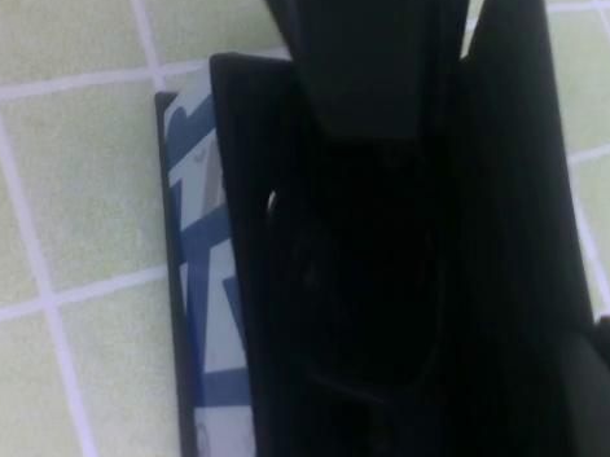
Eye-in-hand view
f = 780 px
With point <316, 35> set to zero depth, the case at <207, 337> sits at 5 cm.
From the viewpoint of this photo, point <351, 418> is 15 cm away.
As for point <189, 259> and point <305, 431>, the farther away is point <189, 259>.
Point <558, 5> appears at a camera distance of 26 cm.
Between point <11, 354> and the case at <207, 337>, the distance is 4 cm.
Straight-line distance, point <429, 383> to point <305, 431>: 3 cm.
The real-world distance between point <351, 418> and point <189, 259> is approximately 5 cm.
The range from the camera to point <11, 354> is 17 cm.
